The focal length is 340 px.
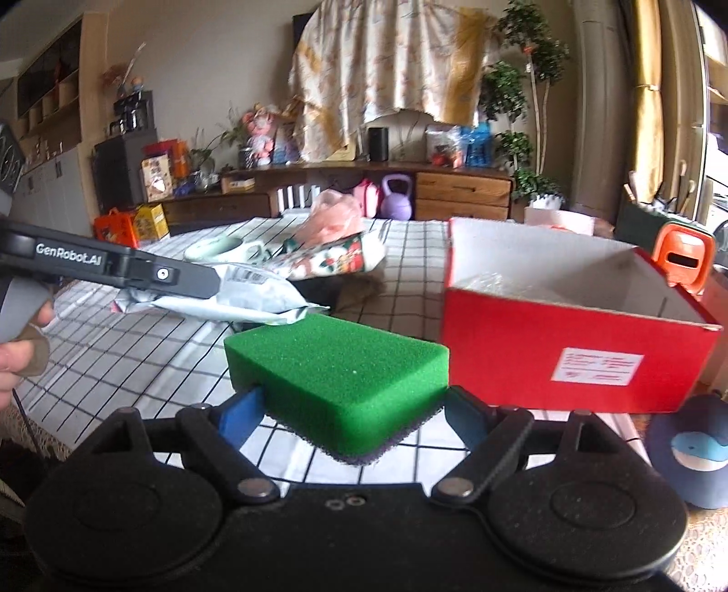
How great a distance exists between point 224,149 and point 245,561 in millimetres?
2463

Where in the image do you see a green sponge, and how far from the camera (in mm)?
(336, 369), 117 mm

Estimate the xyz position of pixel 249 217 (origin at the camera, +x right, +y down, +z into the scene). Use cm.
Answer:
(-64.8, -55.2, 192.2)

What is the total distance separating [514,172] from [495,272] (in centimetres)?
146.6

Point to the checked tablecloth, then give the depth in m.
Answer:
(150, 346), 0.349 m

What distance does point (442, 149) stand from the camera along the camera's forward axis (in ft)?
5.215

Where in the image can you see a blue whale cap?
(692, 450)

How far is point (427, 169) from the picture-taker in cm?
158.7

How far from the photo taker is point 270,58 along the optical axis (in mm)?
1663

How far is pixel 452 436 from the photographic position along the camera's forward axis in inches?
9.55

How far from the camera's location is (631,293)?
0.339 m

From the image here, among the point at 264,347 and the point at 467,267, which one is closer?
the point at 264,347

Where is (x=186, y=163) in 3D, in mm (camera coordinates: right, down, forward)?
(-1246, -1067, 2086)

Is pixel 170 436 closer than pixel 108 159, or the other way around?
pixel 170 436

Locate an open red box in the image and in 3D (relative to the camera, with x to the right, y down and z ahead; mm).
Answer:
(568, 346), at (155, 27, 214)

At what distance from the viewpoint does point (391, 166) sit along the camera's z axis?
167.0cm

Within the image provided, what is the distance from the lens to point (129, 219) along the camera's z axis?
194.2cm

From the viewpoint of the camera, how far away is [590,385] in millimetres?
226

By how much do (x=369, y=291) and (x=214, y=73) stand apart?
7.596ft

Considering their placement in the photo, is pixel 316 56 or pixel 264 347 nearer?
pixel 264 347

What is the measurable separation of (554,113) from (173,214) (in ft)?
8.030
